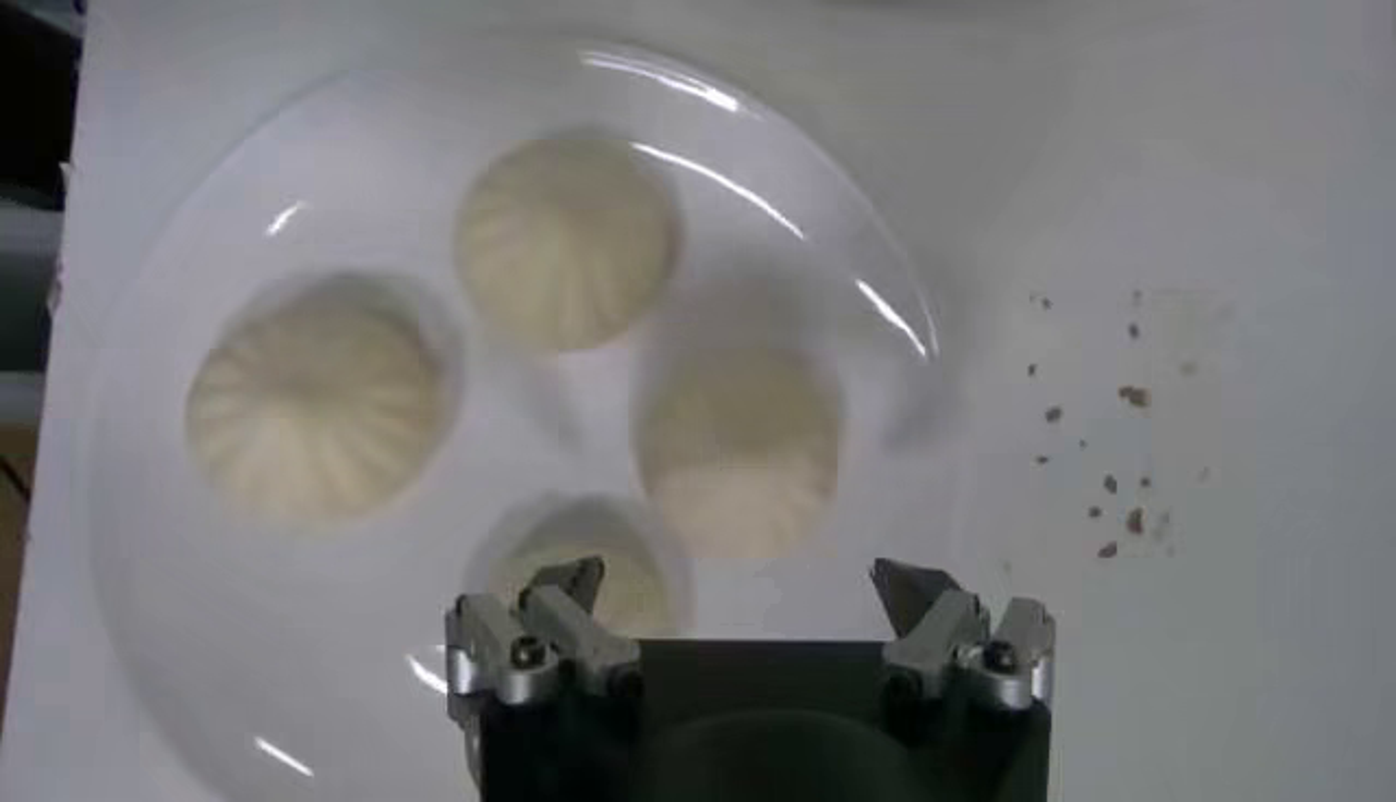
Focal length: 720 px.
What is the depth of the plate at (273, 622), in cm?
26.3
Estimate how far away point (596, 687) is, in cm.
14.7
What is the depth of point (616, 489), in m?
0.288
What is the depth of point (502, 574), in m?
0.280
